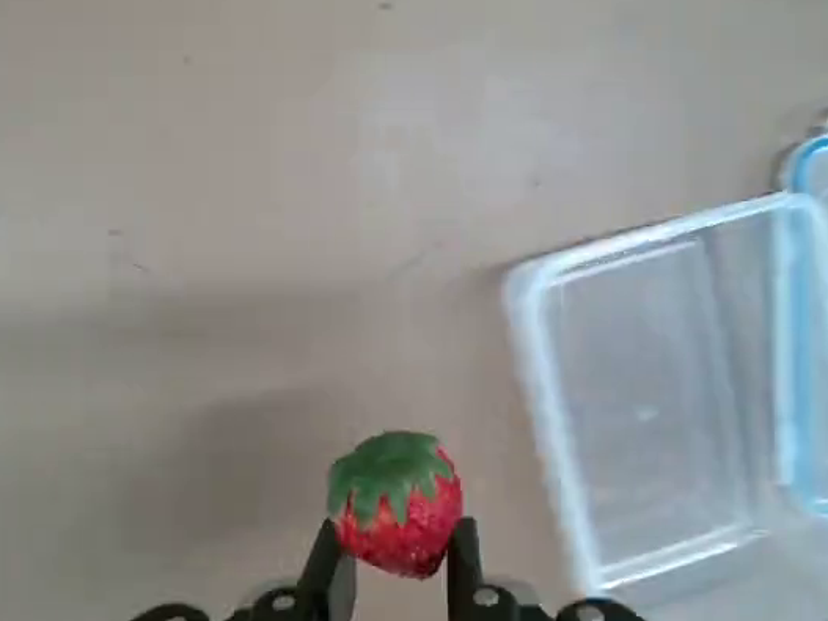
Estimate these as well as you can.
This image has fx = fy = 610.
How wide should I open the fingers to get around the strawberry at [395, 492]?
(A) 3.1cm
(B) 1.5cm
A
